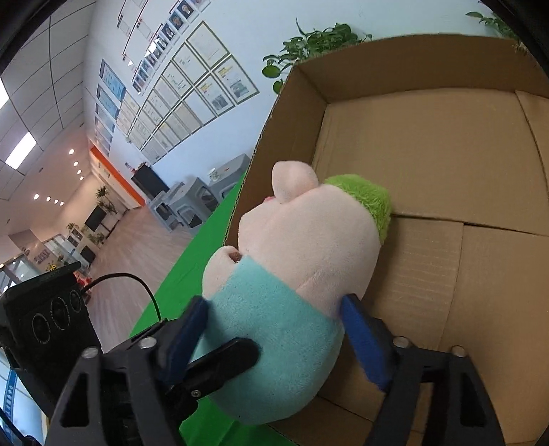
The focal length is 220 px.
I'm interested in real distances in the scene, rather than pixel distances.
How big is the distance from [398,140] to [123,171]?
219.85 inches

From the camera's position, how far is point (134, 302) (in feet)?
6.852

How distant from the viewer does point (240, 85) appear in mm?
1232

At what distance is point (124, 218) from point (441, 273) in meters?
6.668

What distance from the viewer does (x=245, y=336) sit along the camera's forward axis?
9.4 cm

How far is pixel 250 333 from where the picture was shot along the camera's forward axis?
0.095m

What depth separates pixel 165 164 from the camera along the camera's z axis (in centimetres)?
273.3

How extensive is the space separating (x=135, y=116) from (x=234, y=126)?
163.5cm

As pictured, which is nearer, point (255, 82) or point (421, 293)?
point (421, 293)

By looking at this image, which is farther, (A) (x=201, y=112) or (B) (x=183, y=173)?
(B) (x=183, y=173)

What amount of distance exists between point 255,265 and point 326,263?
0.034m

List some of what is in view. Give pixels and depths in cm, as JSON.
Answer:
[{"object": "box", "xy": [434, 151], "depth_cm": 15.1}]

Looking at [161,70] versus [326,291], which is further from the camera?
[161,70]

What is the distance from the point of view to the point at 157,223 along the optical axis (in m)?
3.286

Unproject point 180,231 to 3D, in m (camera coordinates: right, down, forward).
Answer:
(-1.140, 0.092, 2.509)

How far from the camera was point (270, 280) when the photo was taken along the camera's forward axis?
0.101 meters

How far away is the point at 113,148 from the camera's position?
3.420 meters

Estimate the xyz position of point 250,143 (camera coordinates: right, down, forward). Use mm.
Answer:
(-183, -627, 1640)
